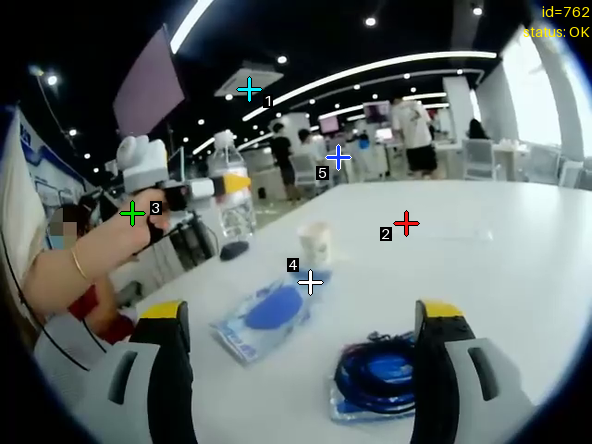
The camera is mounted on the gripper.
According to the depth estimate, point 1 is two hundred ninety-seven centimetres from the camera.
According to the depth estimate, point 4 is thirty-five centimetres from the camera.
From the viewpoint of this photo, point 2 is forty-nine centimetres away.
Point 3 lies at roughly seventeen centimetres from the camera.
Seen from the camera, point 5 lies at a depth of three hundred fifty-two centimetres.
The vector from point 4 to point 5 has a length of three hundred forty-eight centimetres.
